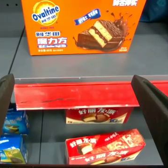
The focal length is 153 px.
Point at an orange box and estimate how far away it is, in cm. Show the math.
Position in the image: (82, 25)
Edges: (25, 28), (136, 28)
Apparent size = 136 - 25 = 111 px
Real size ≈ 16.8 cm
Depth = focal length · real size / apparent size = 153 · 16.8 / 111 = 23.2 cm
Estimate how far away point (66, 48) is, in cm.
25.0
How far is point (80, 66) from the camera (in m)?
0.235
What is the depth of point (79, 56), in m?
0.256
